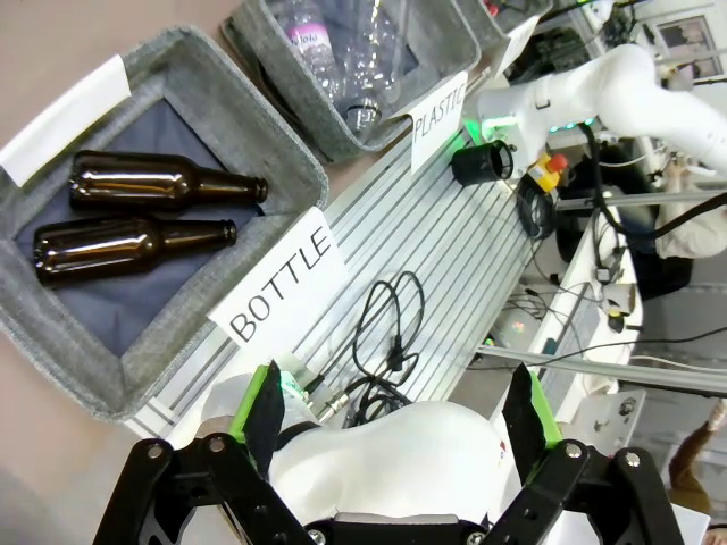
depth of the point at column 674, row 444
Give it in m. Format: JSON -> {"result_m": 1.657}
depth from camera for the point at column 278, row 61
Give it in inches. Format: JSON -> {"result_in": 14.4}
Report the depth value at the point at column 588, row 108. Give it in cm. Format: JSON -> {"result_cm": 65.6}
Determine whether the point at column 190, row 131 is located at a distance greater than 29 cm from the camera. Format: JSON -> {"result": true}
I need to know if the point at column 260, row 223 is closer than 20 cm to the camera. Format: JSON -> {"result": false}
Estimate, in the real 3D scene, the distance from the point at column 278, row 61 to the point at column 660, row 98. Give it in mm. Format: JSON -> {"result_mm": 598}
